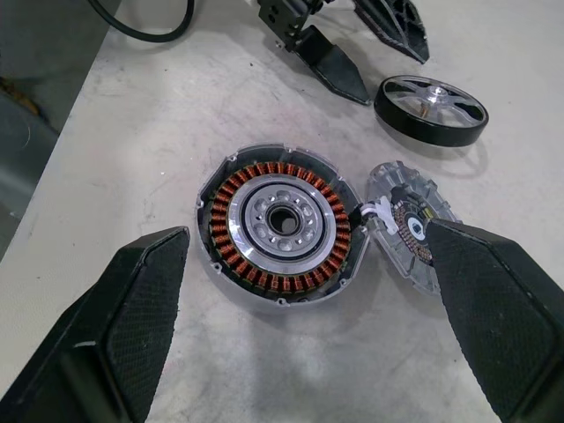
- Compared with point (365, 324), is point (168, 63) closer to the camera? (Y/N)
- N
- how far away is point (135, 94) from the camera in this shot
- 0.226 metres
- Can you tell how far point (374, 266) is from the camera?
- 0.202 metres
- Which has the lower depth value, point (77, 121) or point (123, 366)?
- Point (123, 366)
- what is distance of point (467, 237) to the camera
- 0.082 metres
